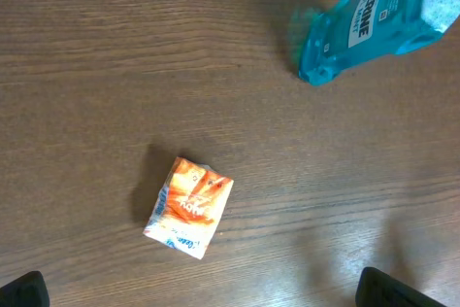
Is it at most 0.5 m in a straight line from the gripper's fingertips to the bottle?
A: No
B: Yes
B

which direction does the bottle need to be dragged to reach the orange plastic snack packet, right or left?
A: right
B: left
B

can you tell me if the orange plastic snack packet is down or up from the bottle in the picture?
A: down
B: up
A

